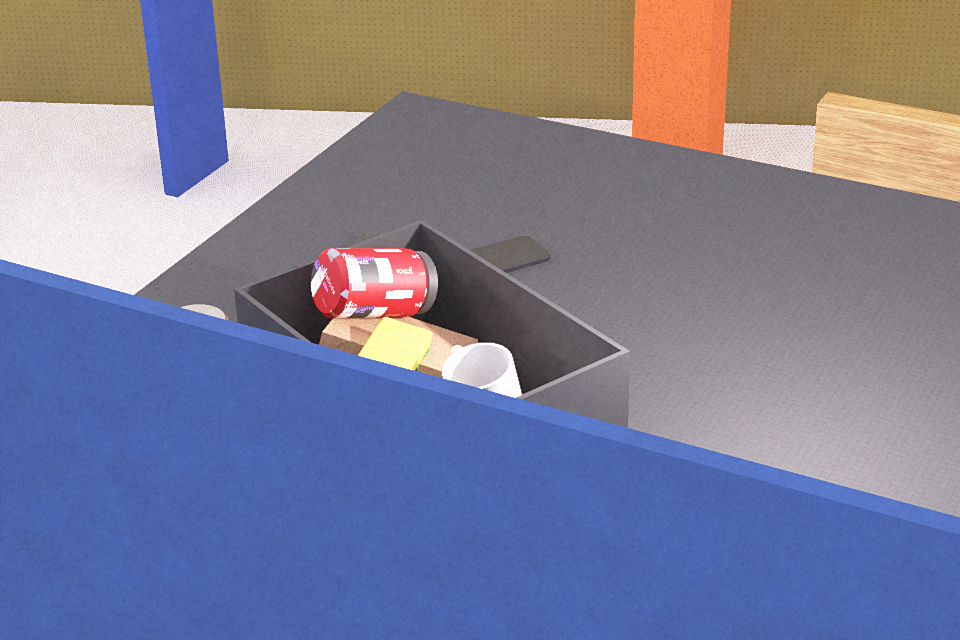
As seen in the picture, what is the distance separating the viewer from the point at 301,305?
211.3 centimetres

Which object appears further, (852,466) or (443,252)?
(443,252)

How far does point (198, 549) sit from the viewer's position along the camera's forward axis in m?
1.712

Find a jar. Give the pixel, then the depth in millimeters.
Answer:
(373,283), 2034 millimeters

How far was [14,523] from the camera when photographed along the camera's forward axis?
183.0 centimetres

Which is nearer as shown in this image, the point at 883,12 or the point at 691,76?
the point at 691,76

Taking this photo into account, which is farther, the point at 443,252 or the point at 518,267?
the point at 518,267

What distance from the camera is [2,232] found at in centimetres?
420.1

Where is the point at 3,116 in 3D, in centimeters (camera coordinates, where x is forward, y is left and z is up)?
(474.9, 124.6, 53.2)

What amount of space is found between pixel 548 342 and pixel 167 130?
2394mm

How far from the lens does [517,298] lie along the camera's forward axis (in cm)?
205.4

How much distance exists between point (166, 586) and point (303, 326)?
17.89 inches

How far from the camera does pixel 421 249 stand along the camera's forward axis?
219.3 centimetres

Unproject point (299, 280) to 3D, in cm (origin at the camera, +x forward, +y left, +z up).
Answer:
(209.6, 20.8, 4.6)

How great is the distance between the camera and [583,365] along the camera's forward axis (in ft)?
6.527

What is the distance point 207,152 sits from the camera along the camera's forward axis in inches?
173.00

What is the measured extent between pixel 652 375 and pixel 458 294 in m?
0.255

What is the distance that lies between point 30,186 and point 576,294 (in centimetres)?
239.4
